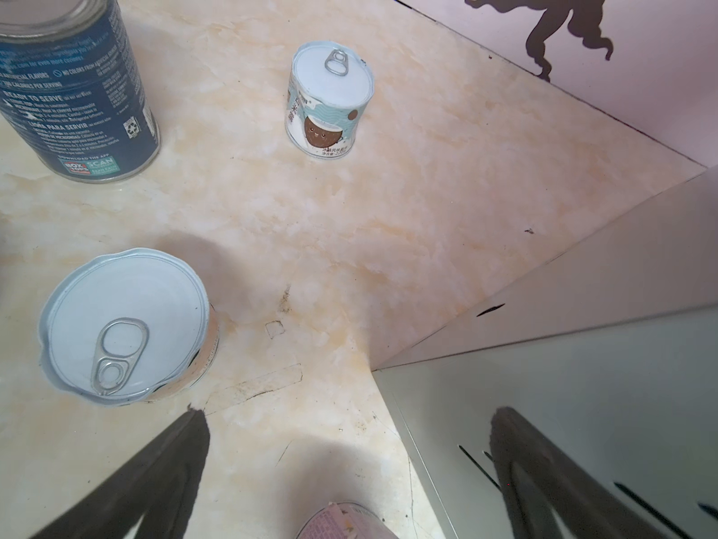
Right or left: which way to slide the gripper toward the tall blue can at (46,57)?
Left

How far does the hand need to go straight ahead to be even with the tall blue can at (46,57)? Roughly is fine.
Approximately 5 inches

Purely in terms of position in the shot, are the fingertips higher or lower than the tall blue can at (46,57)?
Lower

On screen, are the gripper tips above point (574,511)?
Yes

